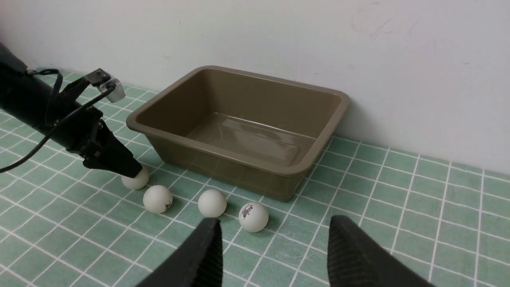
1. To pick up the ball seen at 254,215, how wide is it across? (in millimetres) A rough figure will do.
Around 40 mm, I'd say.
